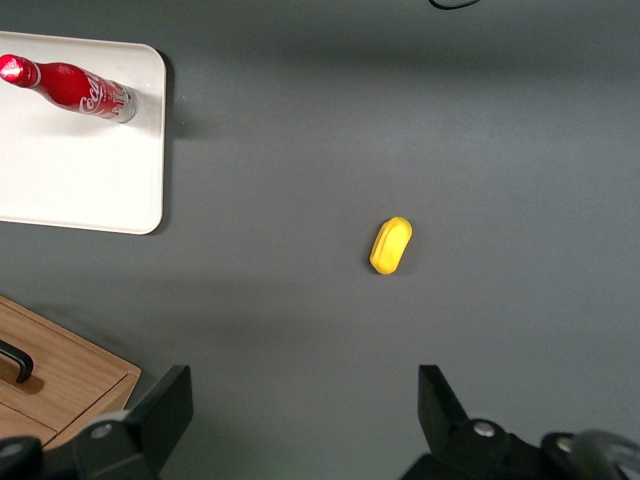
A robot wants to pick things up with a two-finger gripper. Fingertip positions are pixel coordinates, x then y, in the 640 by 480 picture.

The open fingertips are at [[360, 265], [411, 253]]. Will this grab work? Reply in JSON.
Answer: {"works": true}

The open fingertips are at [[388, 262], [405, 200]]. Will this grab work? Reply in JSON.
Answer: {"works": false, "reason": "finger_hits_object"}

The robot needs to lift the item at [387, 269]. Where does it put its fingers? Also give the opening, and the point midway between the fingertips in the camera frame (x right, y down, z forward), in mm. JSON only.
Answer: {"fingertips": [[370, 235], [406, 251]], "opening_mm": 57, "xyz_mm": [90, 4, 547]}

